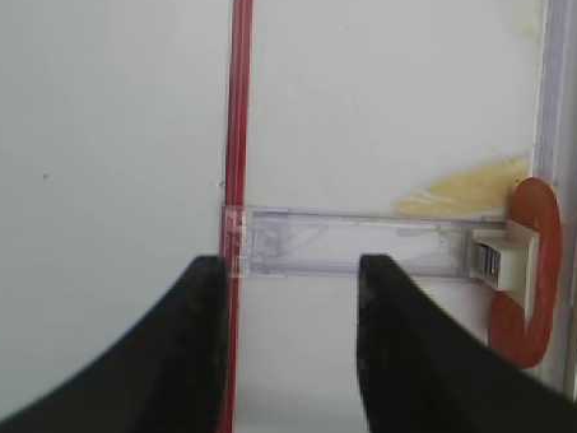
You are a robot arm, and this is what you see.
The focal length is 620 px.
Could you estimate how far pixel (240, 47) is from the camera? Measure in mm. Maybe 319 mm.
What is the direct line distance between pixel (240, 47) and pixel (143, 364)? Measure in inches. roughly 10.3 in
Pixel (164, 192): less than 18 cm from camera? No.
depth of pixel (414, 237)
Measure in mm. It's roughly 342 mm from the lens.
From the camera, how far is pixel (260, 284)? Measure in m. About 0.344 m from the camera.
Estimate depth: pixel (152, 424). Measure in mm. Estimated at 67 mm.
